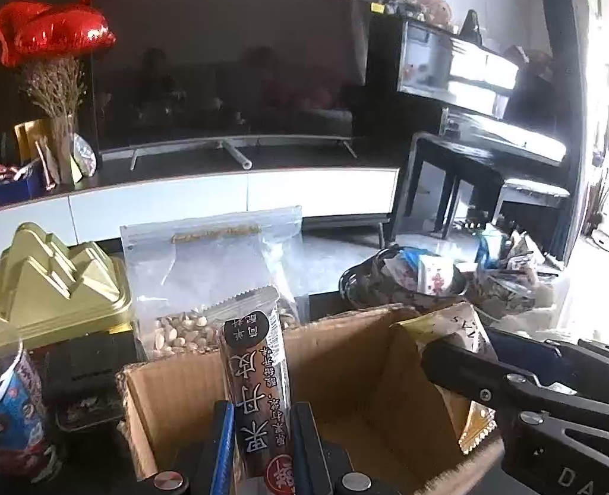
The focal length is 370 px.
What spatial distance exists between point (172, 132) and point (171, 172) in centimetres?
26.7

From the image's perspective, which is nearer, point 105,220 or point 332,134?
point 105,220

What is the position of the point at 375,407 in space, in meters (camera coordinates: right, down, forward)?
(0.075, 0.157, 0.338)

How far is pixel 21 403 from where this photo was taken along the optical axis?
20.4cm

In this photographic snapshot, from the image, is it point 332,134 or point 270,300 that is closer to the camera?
point 270,300

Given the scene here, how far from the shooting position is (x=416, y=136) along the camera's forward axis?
146.7 centimetres

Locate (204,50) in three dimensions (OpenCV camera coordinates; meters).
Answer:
(-0.367, -0.813, 1.284)

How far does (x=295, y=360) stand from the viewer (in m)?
0.27

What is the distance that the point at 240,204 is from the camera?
134.2 centimetres

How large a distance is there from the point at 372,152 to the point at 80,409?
65.36 inches

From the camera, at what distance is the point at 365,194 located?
5.051ft

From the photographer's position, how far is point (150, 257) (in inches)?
14.30

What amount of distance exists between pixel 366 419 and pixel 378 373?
2.24 inches

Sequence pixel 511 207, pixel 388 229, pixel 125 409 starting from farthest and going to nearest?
pixel 511 207 > pixel 388 229 > pixel 125 409

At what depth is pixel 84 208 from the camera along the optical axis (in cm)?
109.3

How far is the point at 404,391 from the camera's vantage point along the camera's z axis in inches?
12.00

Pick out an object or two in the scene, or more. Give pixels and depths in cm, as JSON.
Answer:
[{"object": "dark bar", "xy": [257, 392], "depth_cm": 11.8}]

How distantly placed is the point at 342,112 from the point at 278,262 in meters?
1.39
